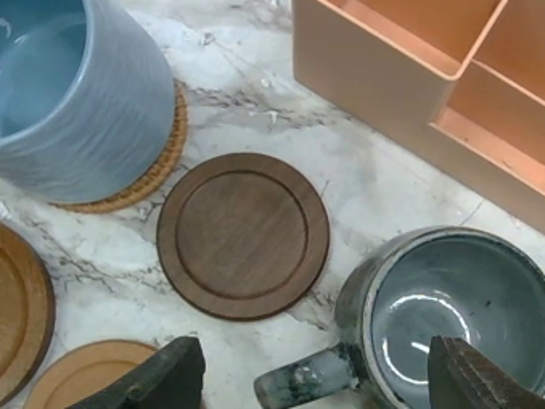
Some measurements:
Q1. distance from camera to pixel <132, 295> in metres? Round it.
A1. 0.33m

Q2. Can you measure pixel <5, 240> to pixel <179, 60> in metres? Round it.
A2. 0.13m

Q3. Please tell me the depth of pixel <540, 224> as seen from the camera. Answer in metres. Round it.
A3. 0.33m

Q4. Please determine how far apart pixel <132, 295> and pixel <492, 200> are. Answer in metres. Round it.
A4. 0.20m

